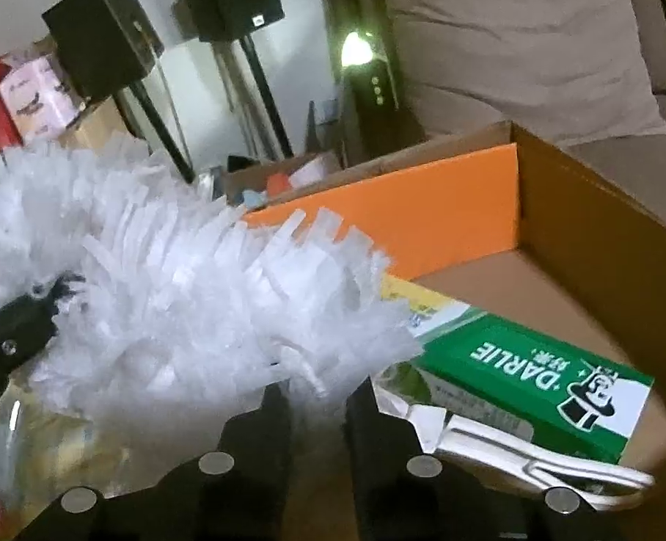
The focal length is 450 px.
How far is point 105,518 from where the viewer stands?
65 mm

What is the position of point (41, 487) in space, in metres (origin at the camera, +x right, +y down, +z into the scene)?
(-0.204, 0.155, 0.243)

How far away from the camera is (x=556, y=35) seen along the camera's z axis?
2.169 feet

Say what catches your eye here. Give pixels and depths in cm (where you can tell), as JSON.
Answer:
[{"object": "box", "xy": [438, 213], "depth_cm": 34.4}, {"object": "green Darlie carton", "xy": [533, 368]}, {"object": "duster", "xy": [181, 302], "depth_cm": 11.8}]

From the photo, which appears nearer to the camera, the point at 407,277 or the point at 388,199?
the point at 388,199

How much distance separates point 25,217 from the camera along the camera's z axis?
0.390 ft

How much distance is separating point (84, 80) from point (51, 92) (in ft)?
0.227

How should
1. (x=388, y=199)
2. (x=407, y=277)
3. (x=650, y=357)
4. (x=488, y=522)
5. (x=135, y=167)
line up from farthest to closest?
(x=407, y=277) > (x=388, y=199) > (x=650, y=357) > (x=135, y=167) > (x=488, y=522)

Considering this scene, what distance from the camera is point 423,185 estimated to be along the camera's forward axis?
0.331 meters

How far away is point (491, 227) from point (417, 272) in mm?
73

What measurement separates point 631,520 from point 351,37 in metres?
0.639

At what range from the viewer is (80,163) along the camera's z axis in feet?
0.418

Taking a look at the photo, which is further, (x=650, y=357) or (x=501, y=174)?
(x=501, y=174)

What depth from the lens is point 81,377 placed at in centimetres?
11.7

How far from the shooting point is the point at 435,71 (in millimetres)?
695

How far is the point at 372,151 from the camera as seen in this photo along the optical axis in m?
0.528

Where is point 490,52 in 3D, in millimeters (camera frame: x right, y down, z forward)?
(270, -367, 670)

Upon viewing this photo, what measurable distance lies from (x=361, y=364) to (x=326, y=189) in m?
0.228
